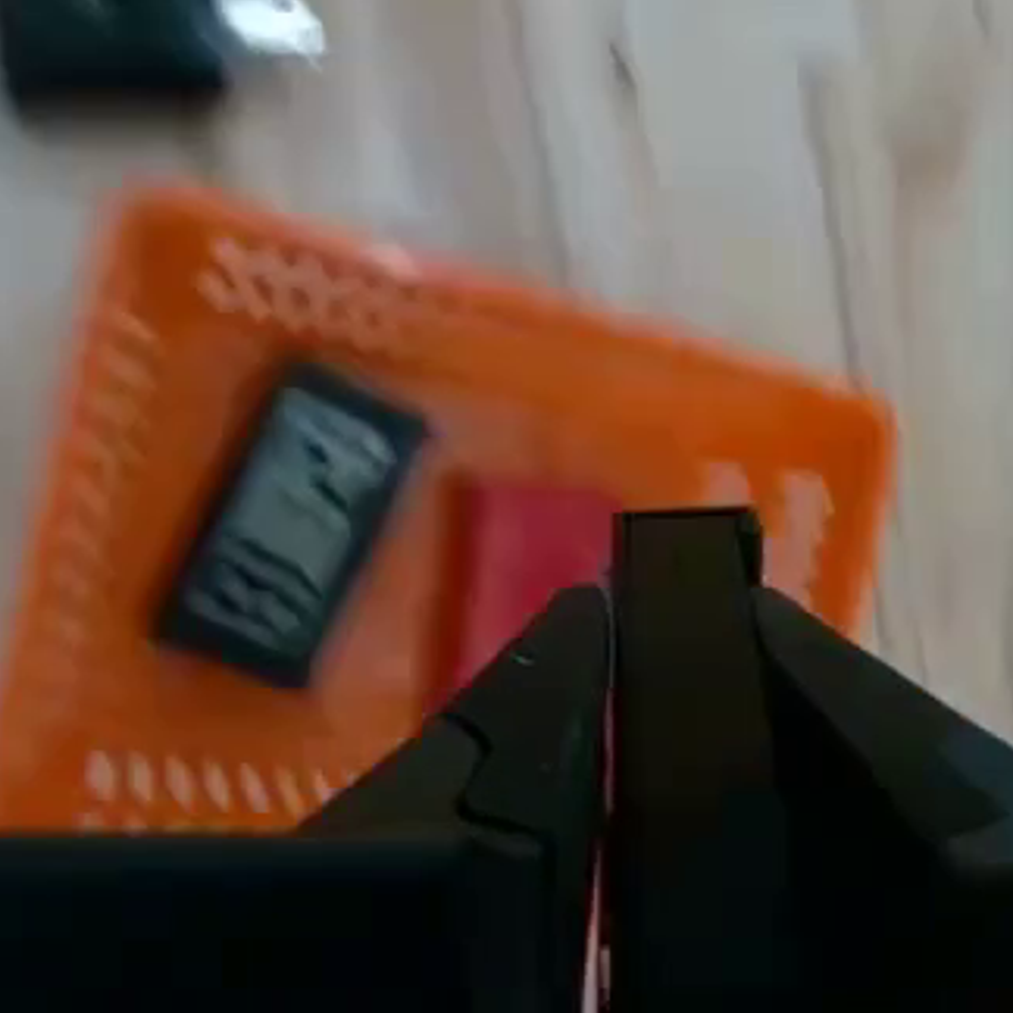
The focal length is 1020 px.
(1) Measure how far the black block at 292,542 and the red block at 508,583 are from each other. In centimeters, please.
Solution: 4.6 centimeters
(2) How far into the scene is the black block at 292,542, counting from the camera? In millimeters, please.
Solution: 202 millimeters
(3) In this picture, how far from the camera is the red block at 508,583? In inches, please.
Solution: 8.5 inches
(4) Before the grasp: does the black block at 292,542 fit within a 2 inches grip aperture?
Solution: yes
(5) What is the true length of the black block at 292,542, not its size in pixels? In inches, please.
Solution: 2.3 inches
